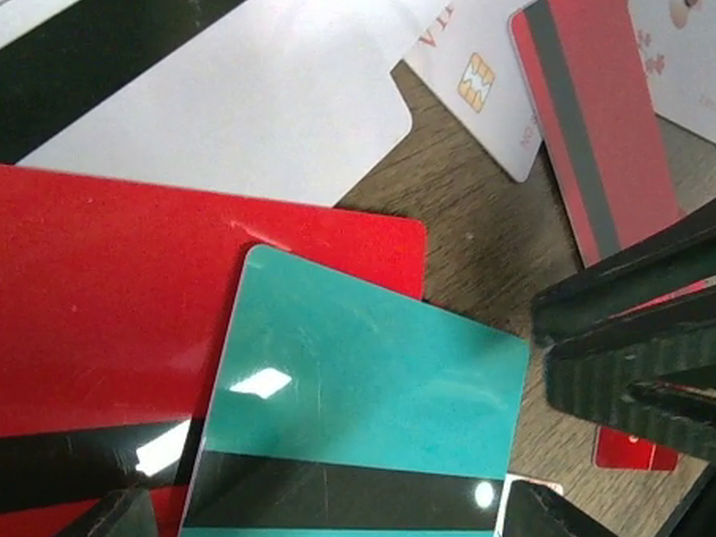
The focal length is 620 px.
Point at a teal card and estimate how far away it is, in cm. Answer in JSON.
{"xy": [368, 403], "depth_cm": 12.4}
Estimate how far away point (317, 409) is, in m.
0.12
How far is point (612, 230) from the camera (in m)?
0.18
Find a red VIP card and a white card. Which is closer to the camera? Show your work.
Red VIP card: pixel (95, 284), depth ≈ 9.1 cm
White card: pixel (694, 48), depth ≈ 20.1 cm
Compare the depths: 9.1 < 20.1
Closer to the camera: red VIP card
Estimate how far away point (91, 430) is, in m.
0.09
